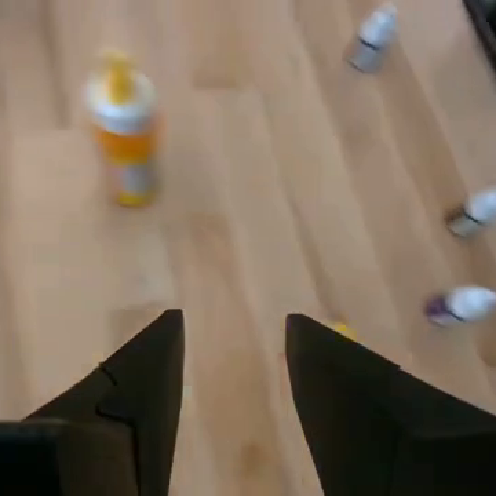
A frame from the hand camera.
> camera image wise should i go up or down to be aiming at the yellow-capped bottle at <123, 131>
Up.
> By how much should the gripper move forward to bring its tips level with the yellow-capped bottle at <123, 131>? Answer in m. No need to be exact.
Approx. 0.12 meters.
> Horizontal alignment with the yellow-capped bottle at <123, 131> requires moving which way, left or right?
Left.
